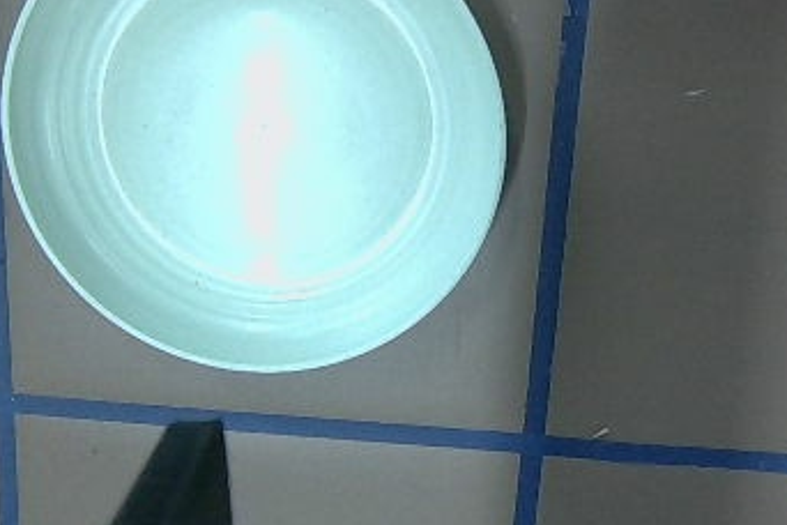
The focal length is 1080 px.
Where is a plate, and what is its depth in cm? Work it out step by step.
Pixel: (256, 109)
Edge pixels: (3, 123), (502, 123)
Size in pixels = 502 - 3 = 499 px
Actual size ≈ 19.3 cm
Distance from the camera = focal length × actual size / size in pixels = 1080 × 19.3 / 499 = 41.8 cm
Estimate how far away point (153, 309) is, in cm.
44.2
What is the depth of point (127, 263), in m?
0.44
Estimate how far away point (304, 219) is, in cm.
44.1
